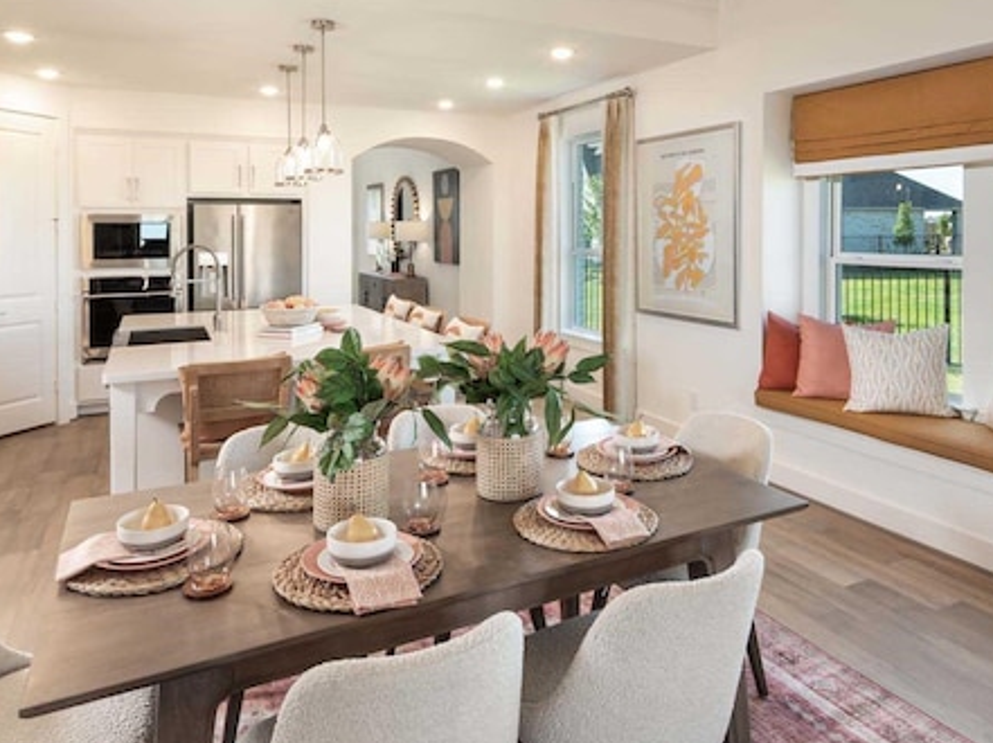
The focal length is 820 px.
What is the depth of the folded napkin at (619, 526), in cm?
183.7
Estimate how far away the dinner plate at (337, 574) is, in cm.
163.7
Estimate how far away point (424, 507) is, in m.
1.874
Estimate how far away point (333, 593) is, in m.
1.557
